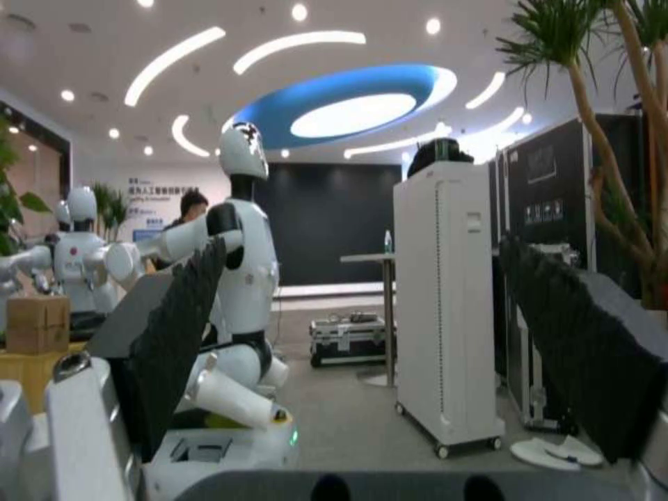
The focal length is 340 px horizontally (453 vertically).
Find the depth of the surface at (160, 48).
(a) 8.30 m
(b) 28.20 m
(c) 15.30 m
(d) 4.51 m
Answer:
d
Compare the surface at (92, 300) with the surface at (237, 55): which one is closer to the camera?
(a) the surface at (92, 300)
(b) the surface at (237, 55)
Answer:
a
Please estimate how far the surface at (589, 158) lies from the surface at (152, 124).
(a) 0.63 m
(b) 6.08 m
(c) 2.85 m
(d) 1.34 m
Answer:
b
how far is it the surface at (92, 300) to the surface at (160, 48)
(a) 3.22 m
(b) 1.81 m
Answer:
a
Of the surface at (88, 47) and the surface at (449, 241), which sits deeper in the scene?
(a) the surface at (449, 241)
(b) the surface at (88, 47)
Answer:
b
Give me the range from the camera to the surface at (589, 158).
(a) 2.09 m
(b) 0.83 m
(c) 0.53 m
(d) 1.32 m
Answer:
a
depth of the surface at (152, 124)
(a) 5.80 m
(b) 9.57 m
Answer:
a
